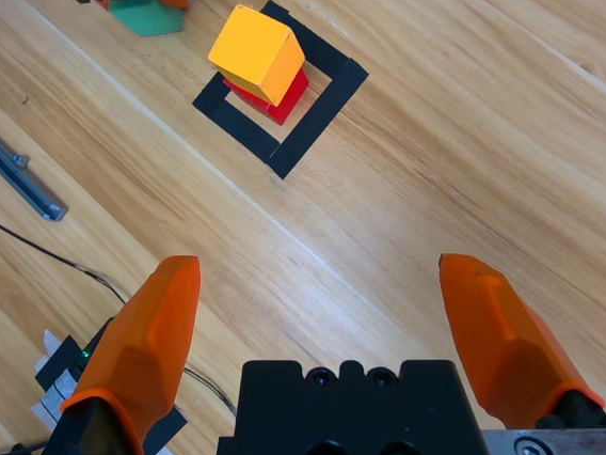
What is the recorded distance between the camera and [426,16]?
12.25 inches

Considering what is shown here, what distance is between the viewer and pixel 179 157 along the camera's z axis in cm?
35.1

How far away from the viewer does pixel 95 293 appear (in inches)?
14.31

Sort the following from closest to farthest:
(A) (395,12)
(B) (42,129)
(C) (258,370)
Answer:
(C) (258,370), (A) (395,12), (B) (42,129)

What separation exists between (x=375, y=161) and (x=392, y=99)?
47mm

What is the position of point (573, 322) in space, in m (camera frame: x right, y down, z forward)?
(0.186, 0.065, 0.281)

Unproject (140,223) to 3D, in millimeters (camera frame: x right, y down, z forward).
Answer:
(-139, -3, 356)

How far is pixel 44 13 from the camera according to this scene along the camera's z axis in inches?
15.17

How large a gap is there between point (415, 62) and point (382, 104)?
0.038 meters

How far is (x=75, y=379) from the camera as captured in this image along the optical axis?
34.3 centimetres

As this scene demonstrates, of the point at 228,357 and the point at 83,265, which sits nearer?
the point at 228,357

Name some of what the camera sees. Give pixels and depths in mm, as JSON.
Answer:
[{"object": "yellow cube", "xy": [258, 52], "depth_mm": 252}, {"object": "thin grey rail", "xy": [12, 160], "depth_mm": 372}]

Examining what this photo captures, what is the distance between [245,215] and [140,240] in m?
0.098

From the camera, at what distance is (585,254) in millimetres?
282

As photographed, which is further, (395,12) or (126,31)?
(126,31)

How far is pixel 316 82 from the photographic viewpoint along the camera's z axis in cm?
32.8

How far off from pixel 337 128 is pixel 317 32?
77mm

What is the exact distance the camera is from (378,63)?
31.8 centimetres
